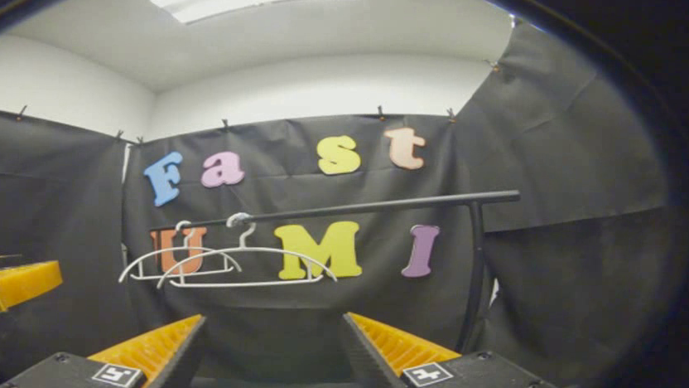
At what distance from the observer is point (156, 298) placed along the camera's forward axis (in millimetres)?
792

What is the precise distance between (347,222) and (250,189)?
423 mm

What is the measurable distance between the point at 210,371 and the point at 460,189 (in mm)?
1479

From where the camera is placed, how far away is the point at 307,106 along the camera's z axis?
1.243 meters

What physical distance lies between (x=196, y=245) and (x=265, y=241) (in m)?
0.301

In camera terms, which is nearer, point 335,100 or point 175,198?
point 175,198

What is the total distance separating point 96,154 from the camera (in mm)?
740

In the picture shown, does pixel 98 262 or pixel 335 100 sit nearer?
pixel 98 262

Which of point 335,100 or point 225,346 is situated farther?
point 335,100

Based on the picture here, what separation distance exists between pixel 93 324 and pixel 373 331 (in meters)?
1.289

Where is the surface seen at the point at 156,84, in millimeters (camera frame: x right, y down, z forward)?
(-1275, -1089, 1322)

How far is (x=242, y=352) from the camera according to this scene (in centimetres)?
82.8

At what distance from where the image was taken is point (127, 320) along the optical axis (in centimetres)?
65.6

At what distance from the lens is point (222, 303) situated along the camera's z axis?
0.867 metres

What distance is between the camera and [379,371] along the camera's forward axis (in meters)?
0.077

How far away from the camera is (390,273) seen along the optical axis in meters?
0.947

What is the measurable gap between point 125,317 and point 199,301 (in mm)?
414

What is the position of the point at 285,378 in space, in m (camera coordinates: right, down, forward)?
(-0.215, 0.975, 0.853)

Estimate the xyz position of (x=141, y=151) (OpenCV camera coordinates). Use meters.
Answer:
(-0.931, -0.305, 0.898)

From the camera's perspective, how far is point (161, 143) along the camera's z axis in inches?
37.22

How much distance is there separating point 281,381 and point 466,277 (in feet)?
3.424
